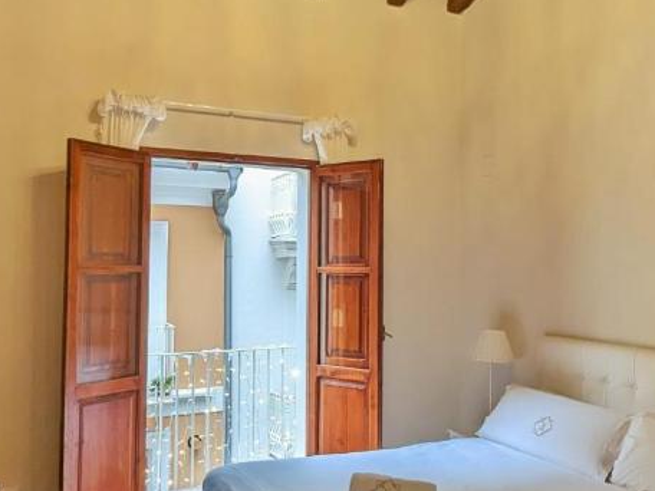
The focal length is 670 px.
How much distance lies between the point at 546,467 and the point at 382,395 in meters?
1.52

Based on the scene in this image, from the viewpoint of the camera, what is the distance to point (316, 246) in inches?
176

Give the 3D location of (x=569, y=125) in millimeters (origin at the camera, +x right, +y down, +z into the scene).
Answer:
(1405, -693, 3836)

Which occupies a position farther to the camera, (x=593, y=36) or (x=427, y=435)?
(x=427, y=435)

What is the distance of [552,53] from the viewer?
3.98 m

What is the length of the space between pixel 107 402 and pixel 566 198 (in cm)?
278

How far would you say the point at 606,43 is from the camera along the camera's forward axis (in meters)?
3.61

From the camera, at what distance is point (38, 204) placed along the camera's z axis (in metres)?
3.65

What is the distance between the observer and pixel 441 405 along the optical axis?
15.3ft

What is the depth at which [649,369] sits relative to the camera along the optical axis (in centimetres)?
316

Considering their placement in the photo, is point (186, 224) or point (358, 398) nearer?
point (358, 398)

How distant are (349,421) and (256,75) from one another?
2.24m

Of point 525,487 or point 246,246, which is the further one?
point 246,246

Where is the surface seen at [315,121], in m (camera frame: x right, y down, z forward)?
(-0.07, -0.79, 4.29)

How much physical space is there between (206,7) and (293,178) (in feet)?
8.37

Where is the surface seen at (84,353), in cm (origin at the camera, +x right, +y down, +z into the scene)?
(-123, 55, 346)

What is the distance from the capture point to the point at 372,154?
451 cm

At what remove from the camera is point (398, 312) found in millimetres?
4568

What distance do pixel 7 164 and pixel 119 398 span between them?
1.37 m

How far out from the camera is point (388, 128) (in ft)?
15.0

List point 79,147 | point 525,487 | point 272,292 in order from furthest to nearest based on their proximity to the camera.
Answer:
point 272,292
point 79,147
point 525,487

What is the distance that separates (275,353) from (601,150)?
10.7 ft

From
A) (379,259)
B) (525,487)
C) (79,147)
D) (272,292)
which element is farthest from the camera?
(272,292)
